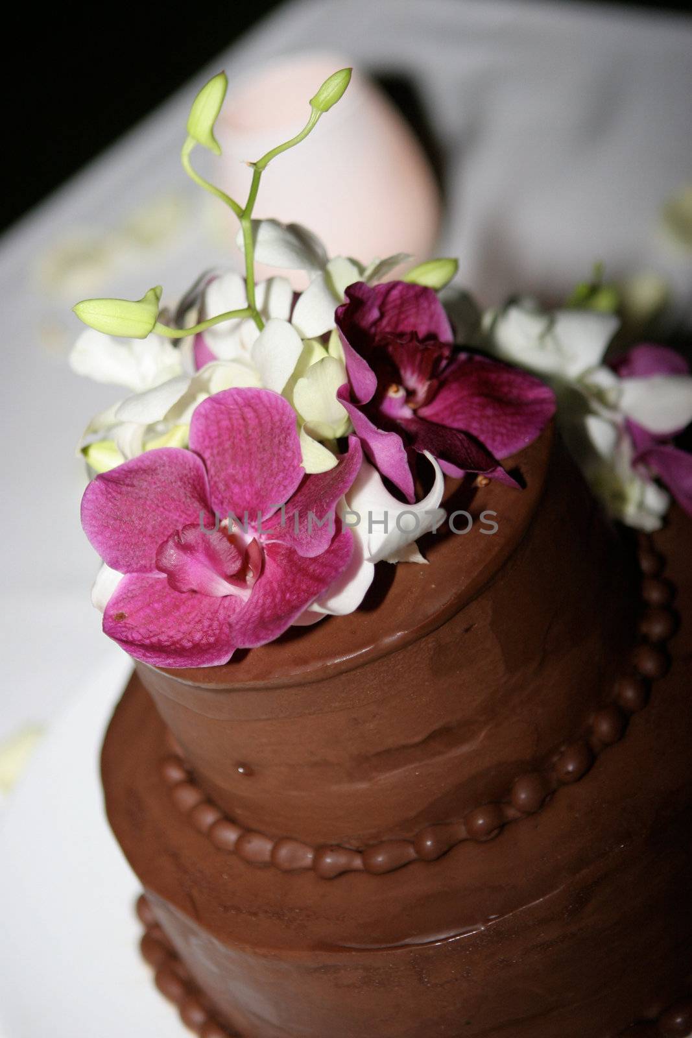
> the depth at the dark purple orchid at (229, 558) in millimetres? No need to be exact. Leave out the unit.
422
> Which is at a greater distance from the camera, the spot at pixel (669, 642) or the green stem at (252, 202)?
spot at pixel (669, 642)
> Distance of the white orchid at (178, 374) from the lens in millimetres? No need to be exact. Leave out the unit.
461
